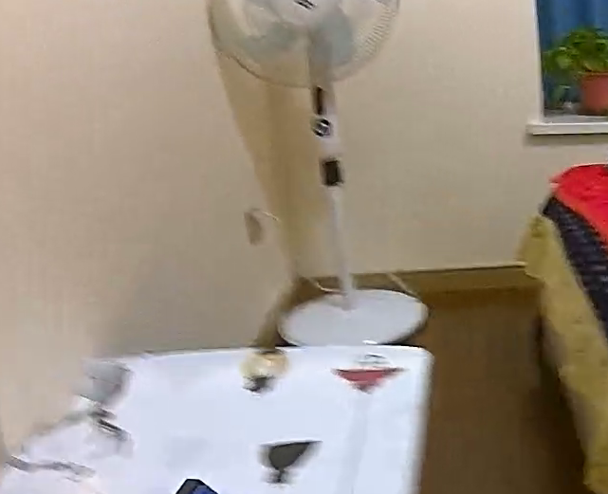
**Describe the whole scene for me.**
This is a slightly blurry view of a room with pale walls and a brown floor. A white table with a few small items on it is in the foreground, and a standing fan is in the corner behind it. On the right there is a piece of furniture draped with coloured covers, and a potted plant sits on a windowsill above it.

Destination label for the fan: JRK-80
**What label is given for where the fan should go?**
JRK-80

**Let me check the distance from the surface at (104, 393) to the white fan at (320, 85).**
Best guess: 0.957 metres.

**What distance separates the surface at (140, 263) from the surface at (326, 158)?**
About 0.649 metres, straight-line.

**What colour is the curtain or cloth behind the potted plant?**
It is blue.

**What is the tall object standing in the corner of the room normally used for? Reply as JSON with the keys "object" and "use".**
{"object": "standing fan", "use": "moving air to cool people or a room"}

